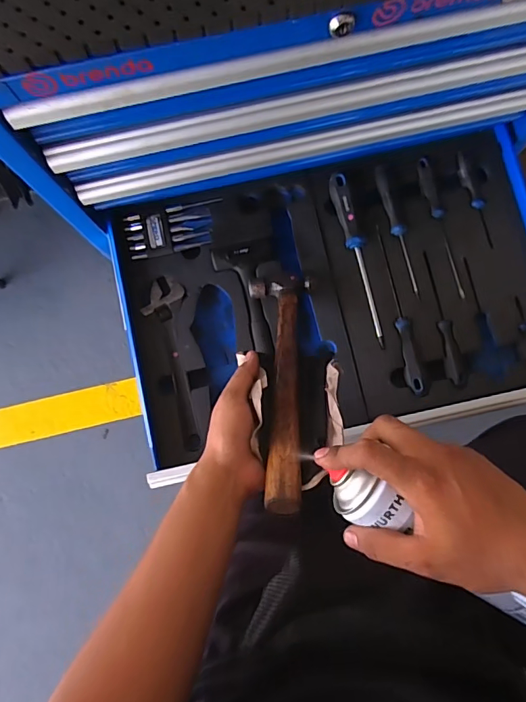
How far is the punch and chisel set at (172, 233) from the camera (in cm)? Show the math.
Edges: (121, 221), (221, 202)
Physical span ≈ 14.8 cm
Span in the image = sqrt((221 - 121)^2 + (221 - 202)^2) = 102 px
Focal length ≈ 460 px
Distance = focal length * physical span / span in the image = 460 * 14.8 / 102 = 66.7 cm
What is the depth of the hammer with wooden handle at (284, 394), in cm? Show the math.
Edges: (281, 275), (271, 512)
Physical span ≈ 26.4 cm
Span in the image = sqrt((281 - 271)^2 + (512 - 275)^2) = 237 px
Distance = focal length * physical span / span in the image = 460 * 26.4 / 237 = 51.2 cm
